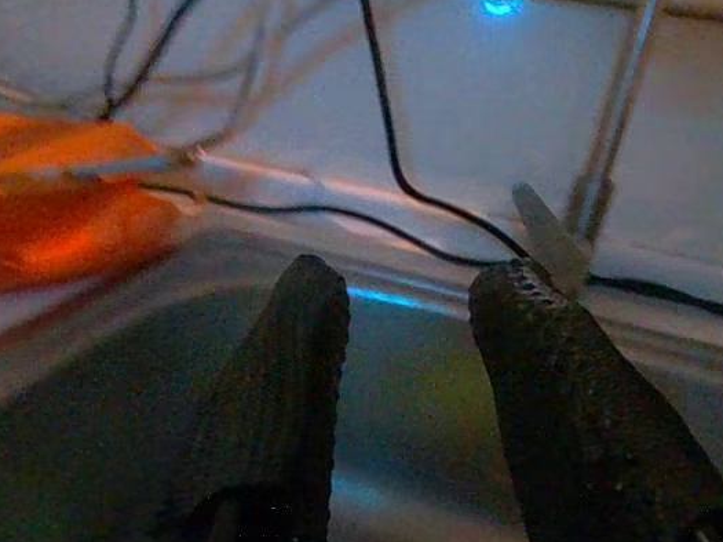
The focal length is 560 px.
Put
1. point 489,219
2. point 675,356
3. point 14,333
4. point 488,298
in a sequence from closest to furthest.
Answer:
1. point 488,298
2. point 14,333
3. point 675,356
4. point 489,219

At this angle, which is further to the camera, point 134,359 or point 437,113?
point 437,113

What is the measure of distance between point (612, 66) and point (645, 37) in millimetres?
45

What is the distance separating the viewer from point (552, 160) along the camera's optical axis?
1.273 ft

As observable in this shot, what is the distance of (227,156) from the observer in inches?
18.35

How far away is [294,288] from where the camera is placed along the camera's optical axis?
0.299 ft

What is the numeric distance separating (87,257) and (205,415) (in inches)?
11.65

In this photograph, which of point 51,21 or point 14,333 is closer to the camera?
point 14,333

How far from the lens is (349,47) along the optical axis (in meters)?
0.402

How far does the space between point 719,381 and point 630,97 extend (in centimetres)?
18.3

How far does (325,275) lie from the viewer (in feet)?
0.319

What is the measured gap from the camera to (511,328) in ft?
0.276

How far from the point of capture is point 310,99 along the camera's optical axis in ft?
1.400

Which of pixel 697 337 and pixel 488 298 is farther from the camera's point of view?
pixel 697 337

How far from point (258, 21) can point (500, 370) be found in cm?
39.3

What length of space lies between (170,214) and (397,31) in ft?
0.677

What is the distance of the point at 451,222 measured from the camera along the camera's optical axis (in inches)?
16.65

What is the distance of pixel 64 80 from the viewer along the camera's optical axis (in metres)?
0.465

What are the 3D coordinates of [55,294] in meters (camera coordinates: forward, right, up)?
(0.298, -0.166, -0.013)

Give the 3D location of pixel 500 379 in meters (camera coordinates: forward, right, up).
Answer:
(0.088, 0.022, -0.017)

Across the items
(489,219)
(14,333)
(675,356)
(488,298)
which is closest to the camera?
(488,298)

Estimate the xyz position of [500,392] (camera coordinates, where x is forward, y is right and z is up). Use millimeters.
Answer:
(87, 22, -19)

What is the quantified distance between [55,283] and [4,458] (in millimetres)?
109
